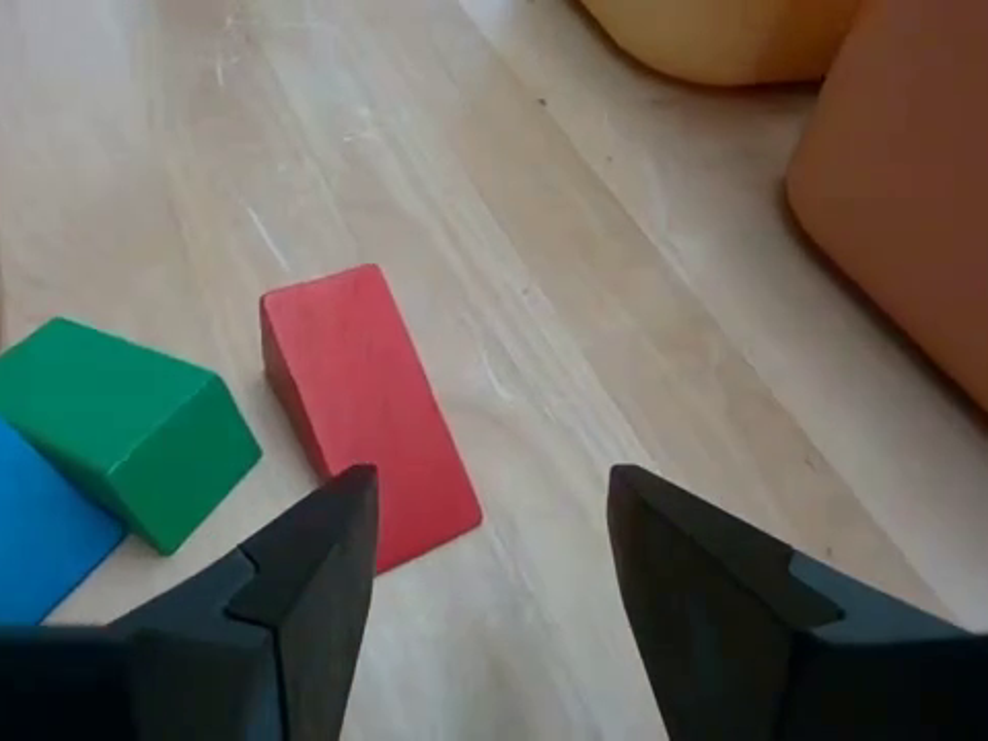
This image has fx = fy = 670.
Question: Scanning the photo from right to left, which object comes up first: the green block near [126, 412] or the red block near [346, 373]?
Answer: The red block

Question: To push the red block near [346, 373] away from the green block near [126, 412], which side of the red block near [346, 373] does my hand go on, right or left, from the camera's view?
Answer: Left

